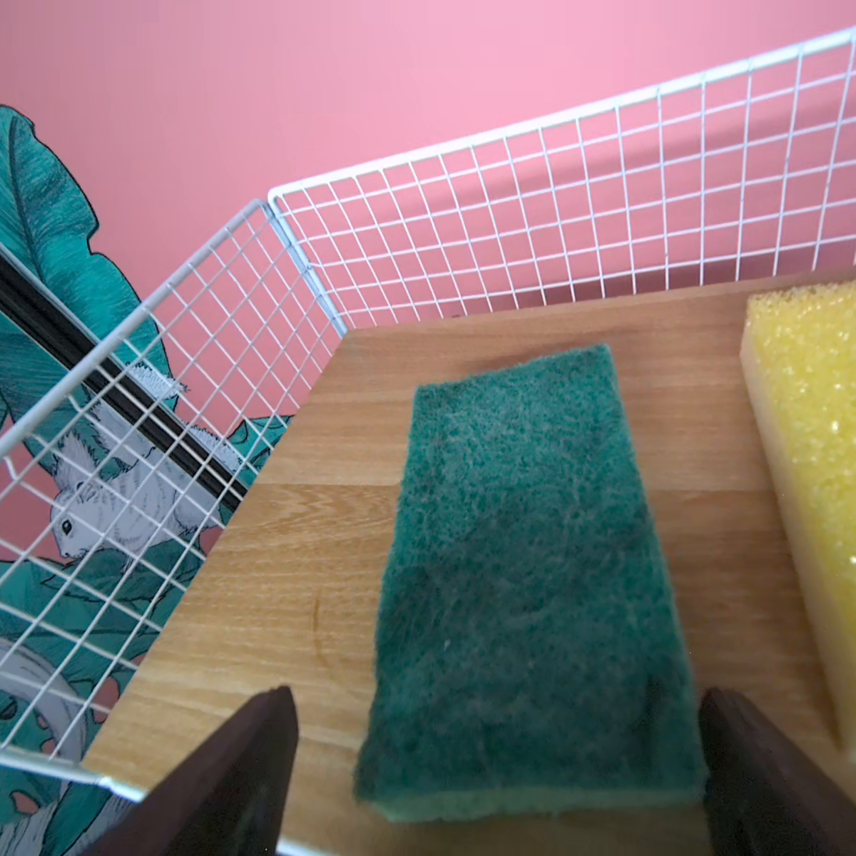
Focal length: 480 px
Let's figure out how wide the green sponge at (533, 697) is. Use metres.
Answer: To fit around the green sponge at (533, 697), the fingers should spread 0.07 metres.
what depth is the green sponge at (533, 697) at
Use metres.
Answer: Looking through the camera, the green sponge at (533, 697) is about 0.10 metres away.
